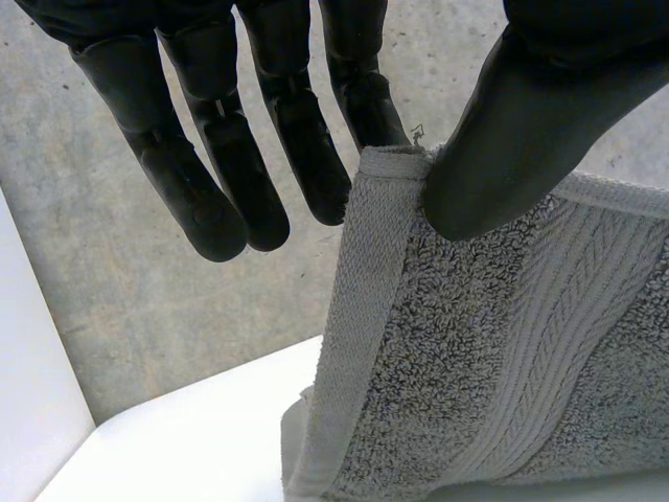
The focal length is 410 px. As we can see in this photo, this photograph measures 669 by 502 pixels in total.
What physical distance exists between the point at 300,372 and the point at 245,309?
0.491ft

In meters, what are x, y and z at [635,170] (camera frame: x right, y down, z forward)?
(0.576, -0.161, 0.783)

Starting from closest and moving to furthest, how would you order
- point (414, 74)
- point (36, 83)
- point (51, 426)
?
point (51, 426)
point (36, 83)
point (414, 74)

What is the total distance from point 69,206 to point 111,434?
32.3cm

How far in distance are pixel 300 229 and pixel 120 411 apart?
15.07 inches

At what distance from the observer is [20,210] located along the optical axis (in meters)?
0.58

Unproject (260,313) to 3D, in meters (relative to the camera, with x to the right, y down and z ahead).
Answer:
(-0.117, 0.092, 0.646)

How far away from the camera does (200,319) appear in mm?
628

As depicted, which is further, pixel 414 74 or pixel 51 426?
pixel 414 74

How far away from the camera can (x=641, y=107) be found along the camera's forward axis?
783mm

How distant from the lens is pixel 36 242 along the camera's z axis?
581mm

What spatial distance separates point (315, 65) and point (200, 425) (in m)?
0.55

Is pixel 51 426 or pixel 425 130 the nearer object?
pixel 51 426

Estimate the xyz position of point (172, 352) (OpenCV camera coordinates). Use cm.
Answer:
(-24.7, 15.0, 62.1)

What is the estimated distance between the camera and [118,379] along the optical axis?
1.993 feet

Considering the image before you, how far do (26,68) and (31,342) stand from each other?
1.250 ft

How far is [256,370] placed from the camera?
1.974ft

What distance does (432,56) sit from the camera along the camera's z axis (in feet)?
2.27

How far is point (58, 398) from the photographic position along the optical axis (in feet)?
1.71

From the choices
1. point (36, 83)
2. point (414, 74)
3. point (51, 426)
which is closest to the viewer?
point (51, 426)

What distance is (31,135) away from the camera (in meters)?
0.58

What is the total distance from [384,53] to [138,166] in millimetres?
430

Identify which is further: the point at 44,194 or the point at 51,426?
the point at 44,194
